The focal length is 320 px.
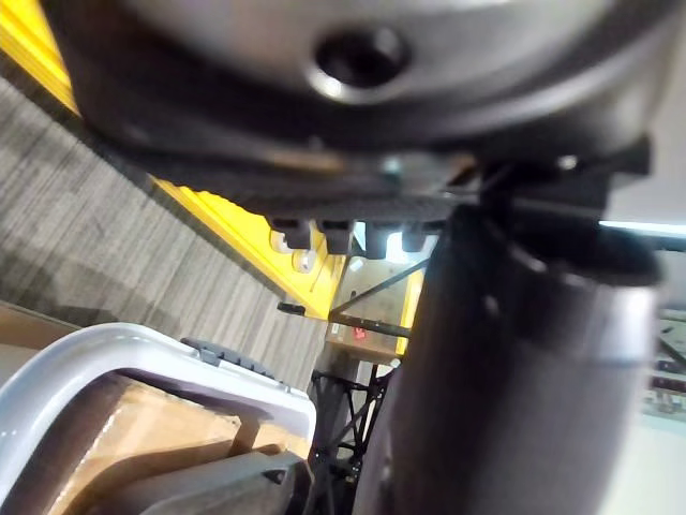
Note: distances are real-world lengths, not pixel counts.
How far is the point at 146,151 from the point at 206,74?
0.017m

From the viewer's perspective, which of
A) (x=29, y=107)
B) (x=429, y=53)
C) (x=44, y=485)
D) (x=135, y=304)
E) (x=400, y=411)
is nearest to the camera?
(x=429, y=53)

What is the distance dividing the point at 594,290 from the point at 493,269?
0.013 meters

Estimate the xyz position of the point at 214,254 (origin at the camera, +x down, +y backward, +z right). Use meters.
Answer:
(-0.065, -1.035, -0.463)

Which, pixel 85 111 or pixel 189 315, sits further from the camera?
pixel 189 315

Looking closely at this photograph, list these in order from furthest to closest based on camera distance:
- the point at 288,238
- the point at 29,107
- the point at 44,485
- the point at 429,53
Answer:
the point at 29,107 > the point at 44,485 > the point at 288,238 > the point at 429,53

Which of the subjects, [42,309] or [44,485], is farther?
[42,309]

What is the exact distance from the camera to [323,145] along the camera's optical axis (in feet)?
0.161

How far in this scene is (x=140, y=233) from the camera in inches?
30.91

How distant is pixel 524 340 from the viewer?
0.154ft

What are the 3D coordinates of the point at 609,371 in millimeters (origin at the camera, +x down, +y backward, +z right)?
(13, -44, 35)

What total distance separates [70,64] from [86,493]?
0.263 m

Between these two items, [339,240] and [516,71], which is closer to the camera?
[516,71]

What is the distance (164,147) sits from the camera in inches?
1.97

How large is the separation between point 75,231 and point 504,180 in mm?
855

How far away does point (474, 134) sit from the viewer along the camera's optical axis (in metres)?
0.046

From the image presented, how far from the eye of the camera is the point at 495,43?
0.130ft

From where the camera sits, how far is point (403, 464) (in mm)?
64

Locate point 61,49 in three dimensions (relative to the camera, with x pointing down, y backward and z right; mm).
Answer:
(-30, -41, -40)

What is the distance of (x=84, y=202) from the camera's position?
0.660 meters

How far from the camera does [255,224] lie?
844mm

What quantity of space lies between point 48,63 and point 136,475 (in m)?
0.505

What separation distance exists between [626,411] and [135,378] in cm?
29.3
